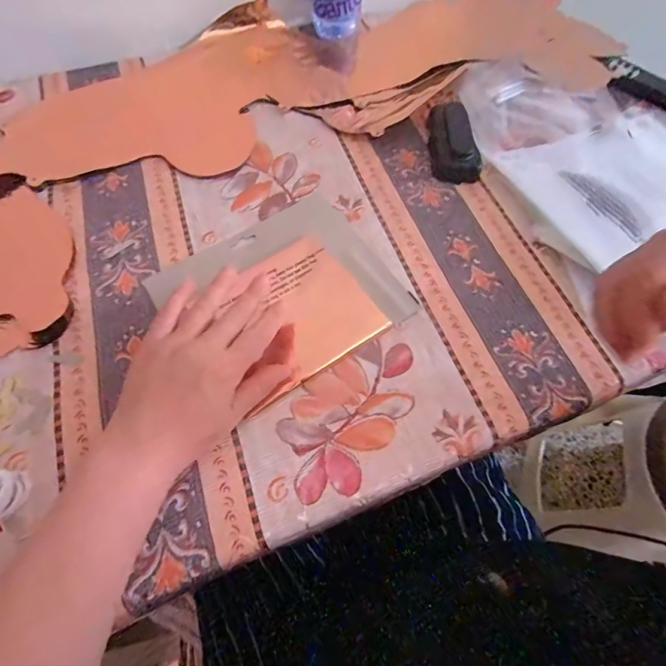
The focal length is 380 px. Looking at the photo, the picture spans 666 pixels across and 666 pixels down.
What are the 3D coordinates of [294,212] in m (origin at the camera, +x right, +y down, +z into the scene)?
(-0.039, -0.123, 0.386)

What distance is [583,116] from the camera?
0.436m

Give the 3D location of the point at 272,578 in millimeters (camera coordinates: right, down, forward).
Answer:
(-71, 289, 445)

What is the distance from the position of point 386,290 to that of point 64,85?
479 millimetres

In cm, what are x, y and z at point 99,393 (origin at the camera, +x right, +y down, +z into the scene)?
(-18.8, 4.8, 30.4)

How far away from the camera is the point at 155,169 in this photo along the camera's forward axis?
40.6 centimetres

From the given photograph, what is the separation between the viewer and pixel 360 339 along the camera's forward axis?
329 mm

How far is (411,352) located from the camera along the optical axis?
12.83 inches

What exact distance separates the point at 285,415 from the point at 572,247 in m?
0.307

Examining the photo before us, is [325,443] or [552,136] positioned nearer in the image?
[325,443]

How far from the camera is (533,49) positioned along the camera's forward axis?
501mm

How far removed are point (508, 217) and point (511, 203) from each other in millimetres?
18

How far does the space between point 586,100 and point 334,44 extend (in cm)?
33.1

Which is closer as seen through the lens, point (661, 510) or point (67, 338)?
point (67, 338)

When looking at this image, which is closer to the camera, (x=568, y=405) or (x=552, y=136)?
(x=568, y=405)

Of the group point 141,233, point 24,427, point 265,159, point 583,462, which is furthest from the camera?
point 583,462

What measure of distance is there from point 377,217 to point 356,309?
0.113 m

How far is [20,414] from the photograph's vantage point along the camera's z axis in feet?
0.966

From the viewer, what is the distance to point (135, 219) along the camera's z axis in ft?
1.240

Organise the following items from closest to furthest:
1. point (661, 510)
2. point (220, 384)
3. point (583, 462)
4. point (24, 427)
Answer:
point (220, 384), point (24, 427), point (661, 510), point (583, 462)

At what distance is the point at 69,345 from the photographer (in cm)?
31.8

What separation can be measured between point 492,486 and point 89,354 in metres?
0.475

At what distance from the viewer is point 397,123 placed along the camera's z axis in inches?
17.41
